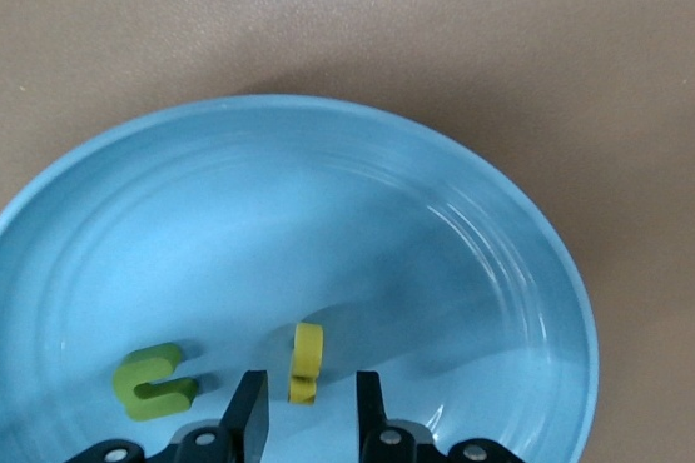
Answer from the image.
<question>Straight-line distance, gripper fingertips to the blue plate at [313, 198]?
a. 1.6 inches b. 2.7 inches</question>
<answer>b</answer>
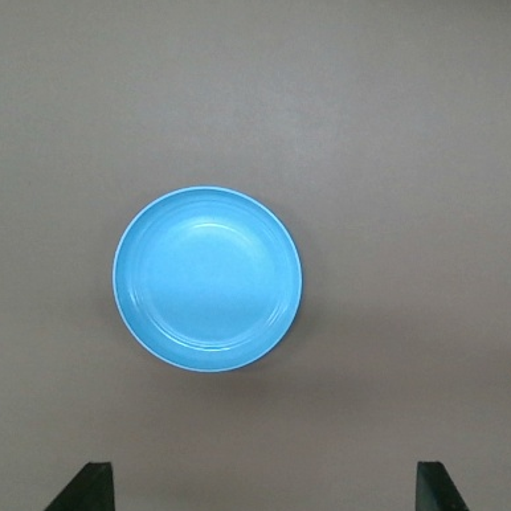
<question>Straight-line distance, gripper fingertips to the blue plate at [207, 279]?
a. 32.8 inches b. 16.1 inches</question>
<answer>b</answer>
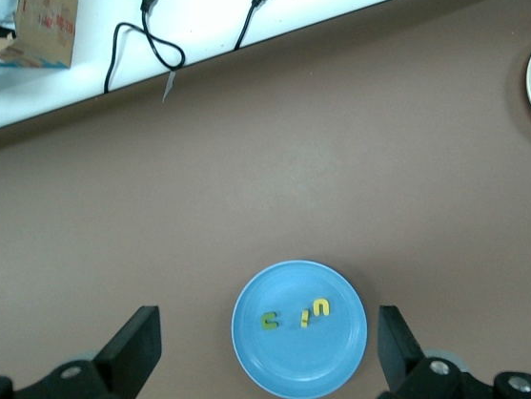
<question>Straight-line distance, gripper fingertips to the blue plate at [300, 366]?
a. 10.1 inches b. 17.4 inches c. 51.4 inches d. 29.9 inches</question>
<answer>b</answer>
